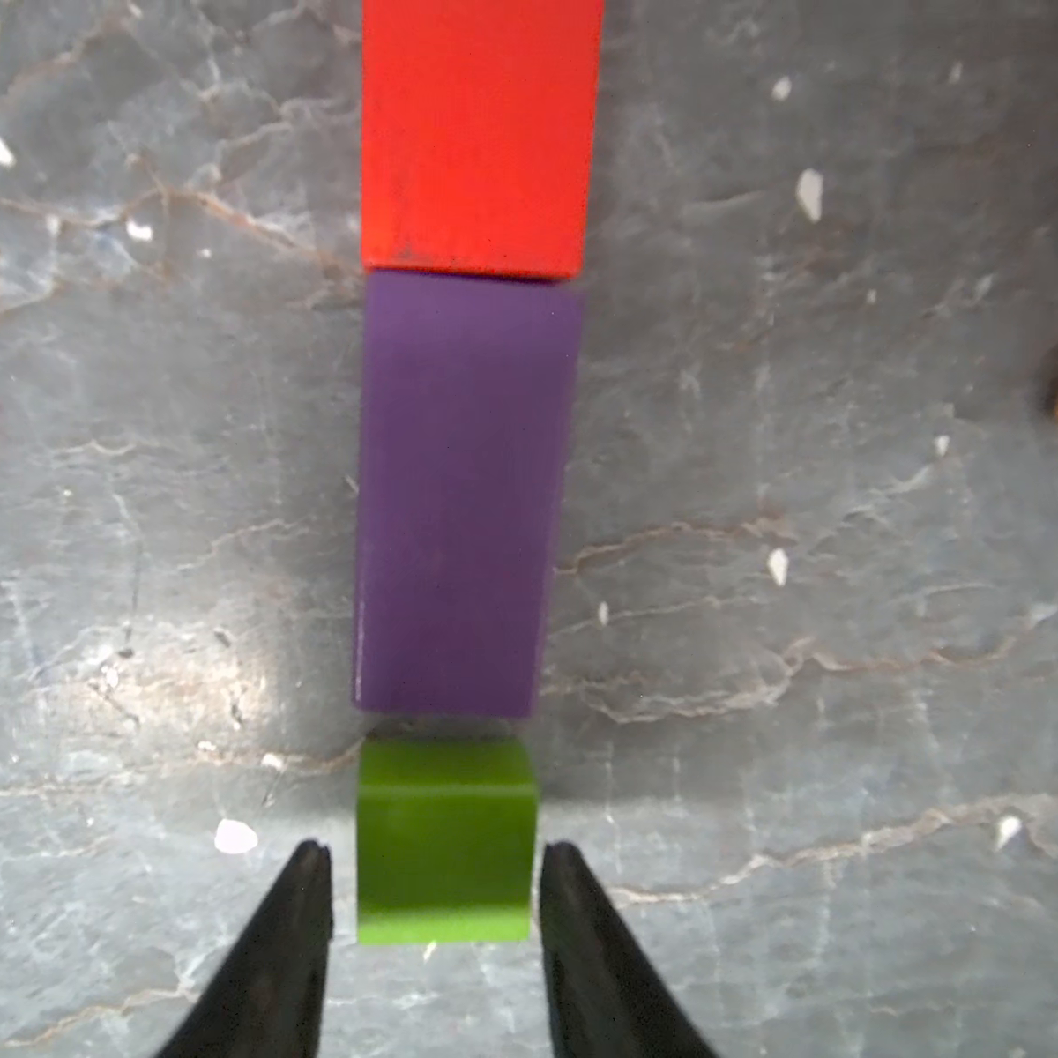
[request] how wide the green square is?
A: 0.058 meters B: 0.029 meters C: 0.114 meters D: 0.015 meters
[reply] B
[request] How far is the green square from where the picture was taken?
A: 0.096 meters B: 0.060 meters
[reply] A
